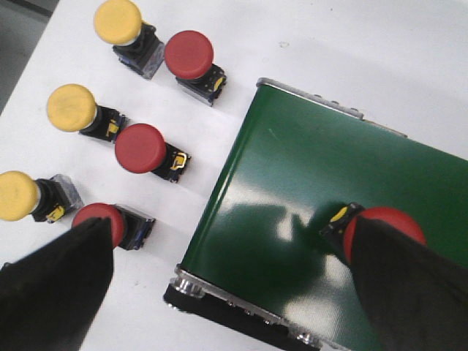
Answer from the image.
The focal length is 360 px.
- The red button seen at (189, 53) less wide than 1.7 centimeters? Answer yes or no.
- no
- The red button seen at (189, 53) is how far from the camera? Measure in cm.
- 26.8 centimeters or so.
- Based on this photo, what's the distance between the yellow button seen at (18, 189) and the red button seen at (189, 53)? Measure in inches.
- I get 6.4 inches.
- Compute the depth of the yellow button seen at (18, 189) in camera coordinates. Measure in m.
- I'd say 0.267 meters.
